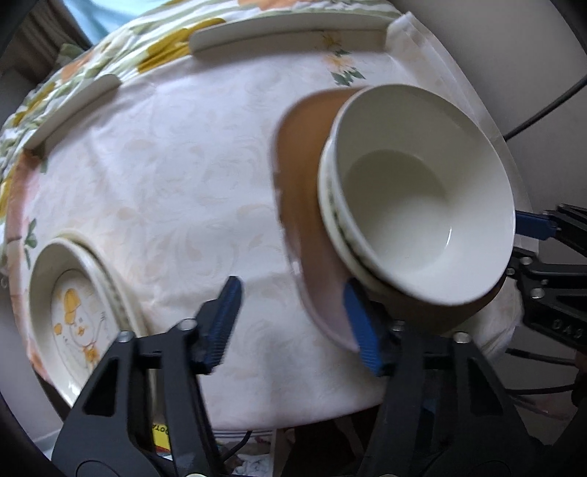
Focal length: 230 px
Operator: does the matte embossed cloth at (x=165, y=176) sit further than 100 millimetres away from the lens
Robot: Yes.
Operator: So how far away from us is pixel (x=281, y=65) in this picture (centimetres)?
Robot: 20.5 centimetres.
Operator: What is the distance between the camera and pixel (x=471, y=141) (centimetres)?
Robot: 10.7 centimetres.
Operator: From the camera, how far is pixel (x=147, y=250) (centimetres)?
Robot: 17.9 centimetres.
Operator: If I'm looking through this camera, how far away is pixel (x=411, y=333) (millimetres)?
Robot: 69 millimetres.
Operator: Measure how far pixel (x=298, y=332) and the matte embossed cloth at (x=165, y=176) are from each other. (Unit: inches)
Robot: 7.2 inches.
